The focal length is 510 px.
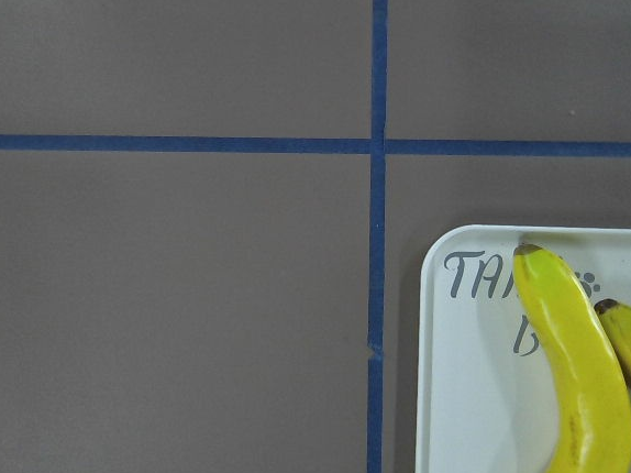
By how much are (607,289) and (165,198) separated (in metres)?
0.300

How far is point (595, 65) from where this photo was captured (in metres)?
0.340

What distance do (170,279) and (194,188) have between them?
62 millimetres

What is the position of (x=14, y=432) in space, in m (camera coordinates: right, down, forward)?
(-0.202, 0.132, 0.338)

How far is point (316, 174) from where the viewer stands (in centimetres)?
33.8

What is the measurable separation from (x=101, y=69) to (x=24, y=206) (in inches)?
4.09

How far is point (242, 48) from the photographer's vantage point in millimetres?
336

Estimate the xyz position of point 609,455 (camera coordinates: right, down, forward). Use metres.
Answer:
(0.180, 0.135, 0.316)

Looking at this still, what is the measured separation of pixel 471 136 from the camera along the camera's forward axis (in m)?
0.340

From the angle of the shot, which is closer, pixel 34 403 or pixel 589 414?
pixel 589 414

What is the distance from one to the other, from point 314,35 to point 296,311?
0.599 ft

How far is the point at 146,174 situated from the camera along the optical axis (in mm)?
336

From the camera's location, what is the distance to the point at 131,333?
0.338 meters

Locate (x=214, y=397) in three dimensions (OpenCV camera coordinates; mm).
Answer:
(-67, 107, 340)

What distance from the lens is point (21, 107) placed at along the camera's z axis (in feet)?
1.095

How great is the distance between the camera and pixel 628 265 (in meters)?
0.344

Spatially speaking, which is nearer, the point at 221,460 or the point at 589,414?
the point at 589,414

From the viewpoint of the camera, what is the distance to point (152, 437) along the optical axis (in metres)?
0.339

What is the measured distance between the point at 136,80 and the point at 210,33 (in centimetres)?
5.8

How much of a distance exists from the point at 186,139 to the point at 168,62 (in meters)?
0.052
